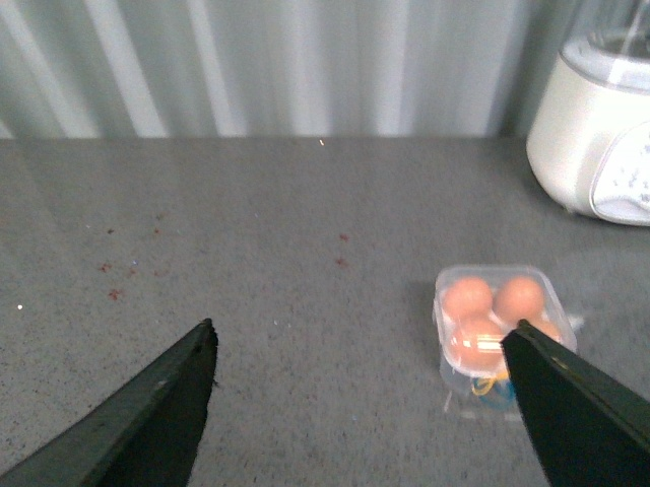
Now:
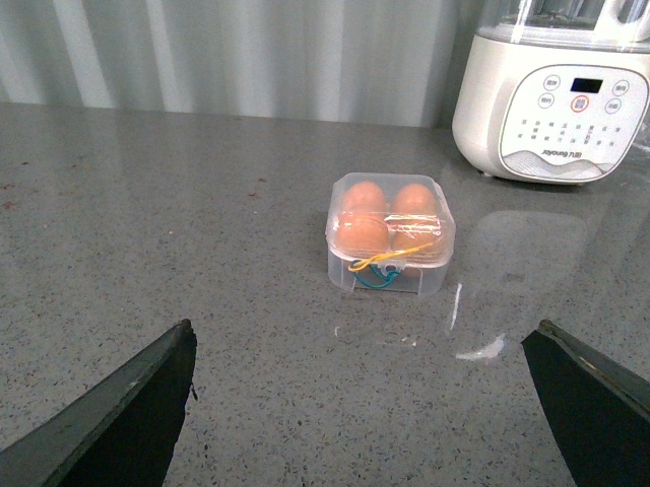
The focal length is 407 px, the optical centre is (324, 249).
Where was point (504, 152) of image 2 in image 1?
[596, 200]
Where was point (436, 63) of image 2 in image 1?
[504, 70]
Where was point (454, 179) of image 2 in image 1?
[536, 218]
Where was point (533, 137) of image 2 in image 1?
[631, 185]
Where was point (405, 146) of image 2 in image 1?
[475, 169]
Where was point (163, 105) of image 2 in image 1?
[215, 128]
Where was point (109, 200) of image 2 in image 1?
[204, 279]
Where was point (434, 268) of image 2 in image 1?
hidden
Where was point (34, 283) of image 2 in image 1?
hidden
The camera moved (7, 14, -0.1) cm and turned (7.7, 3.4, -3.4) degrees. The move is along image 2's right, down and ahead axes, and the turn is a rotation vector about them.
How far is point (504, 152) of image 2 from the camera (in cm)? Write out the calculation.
Same point in image 1: (596, 200)
Lens distortion: small
Corrected for the turn = (596, 200) rotated by (-7.7, -3.4, 3.4) degrees = (562, 271)
Disparity in y = 271 - 152 = 119 px
Pixels from centre = 271 - 249 = 22 px
Depth = (focal length * move down - pixels from centre * move ahead) / disparity = (407 * 14 - 22 * (-0.1)) / 119 = (5698 - (-2.2)) / 119 = 5700.2 / 119 = 47.9 cm
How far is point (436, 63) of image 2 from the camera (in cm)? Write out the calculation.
Same point in image 1: (504, 70)
Lens distortion: small
Corrected for the turn = (504, 70) rotated by (-7.7, -3.4, 3.4) degrees = (476, 145)
Disparity in y = 145 - 63 = 82 px
Pixels from centre = 145 - 249 = -104 px
Depth = (focal length * move down - pixels from centre * move ahead) / disparity = (407 * 14 - (-104) * (-0.1)) / 82 = (5698 - 10.4) / 82 = 5687.6 / 82 = 69.4 cm
